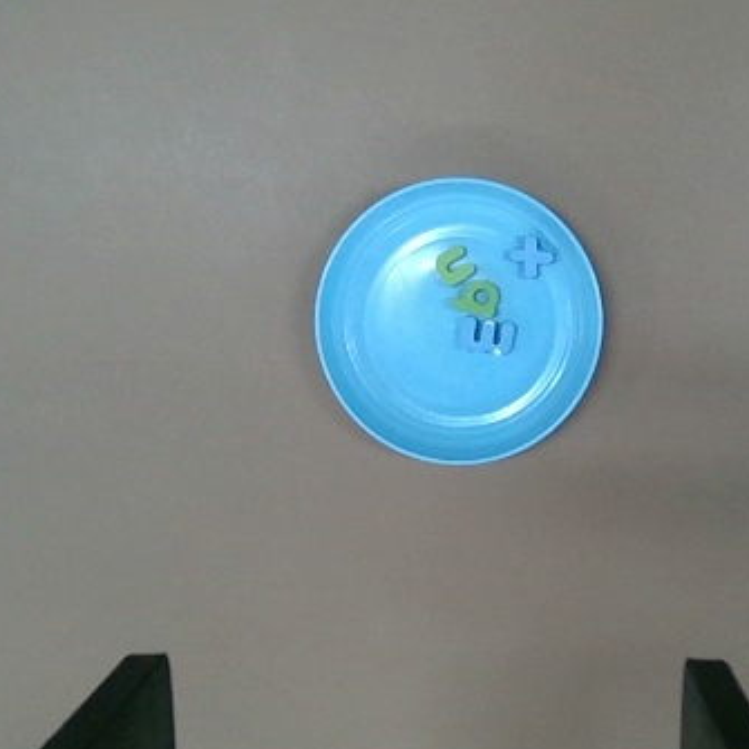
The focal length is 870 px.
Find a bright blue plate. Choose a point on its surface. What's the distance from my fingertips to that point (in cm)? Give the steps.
Where the fingertips would meet: pixel (426, 708), depth ≈ 16.4 cm
Bright blue plate: pixel (457, 305), depth ≈ 62.0 cm
Ahead = object depth − fingertip depth = 62.0 − 16.4 = 45.6 cm
Right of the fingertips ≈ -0.7 cm
Down from the fingertips ≈ -11.6 cm
Straight-line distance = √(ahead² + right² + down²) = √(45.6² + (-0.7)² + (-11.6)²) = 47.1 cm
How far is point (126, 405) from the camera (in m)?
0.643
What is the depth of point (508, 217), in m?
0.605
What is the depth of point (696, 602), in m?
0.656
